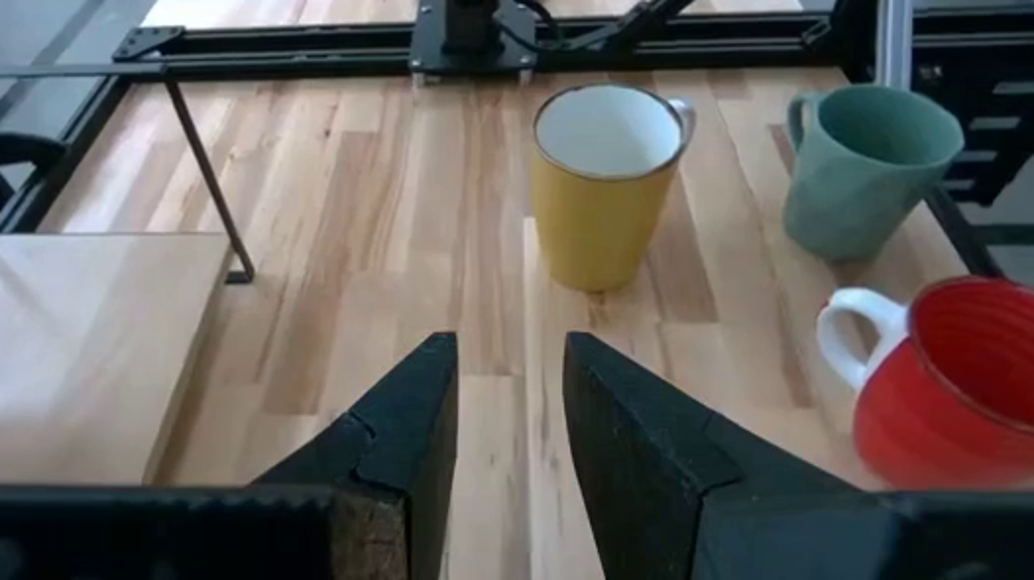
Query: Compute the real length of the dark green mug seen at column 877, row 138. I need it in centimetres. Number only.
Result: 11.8
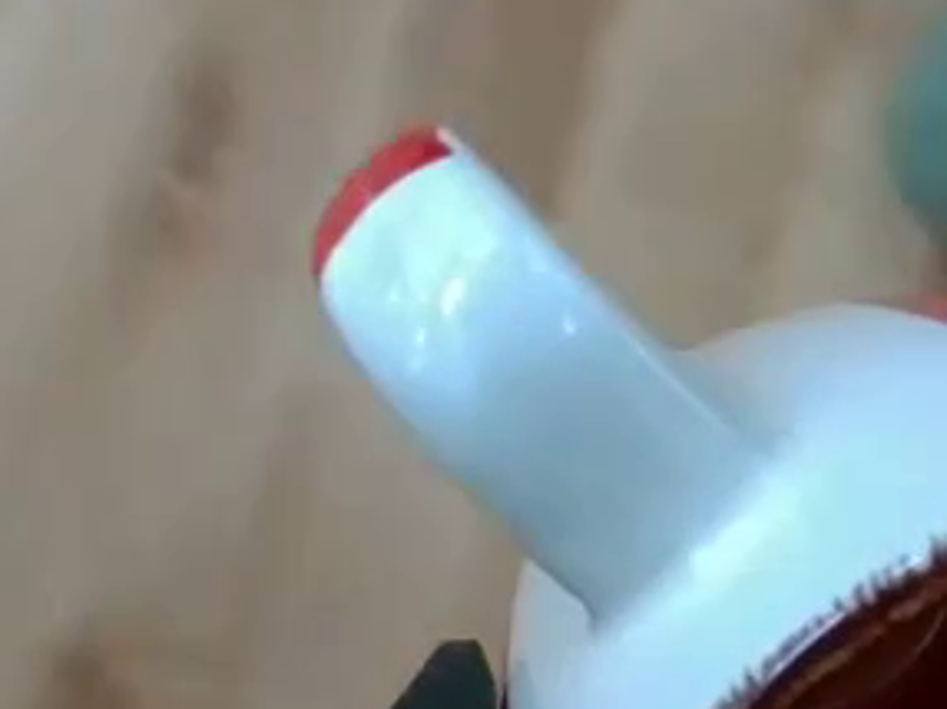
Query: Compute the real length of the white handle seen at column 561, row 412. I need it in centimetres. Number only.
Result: 3.3
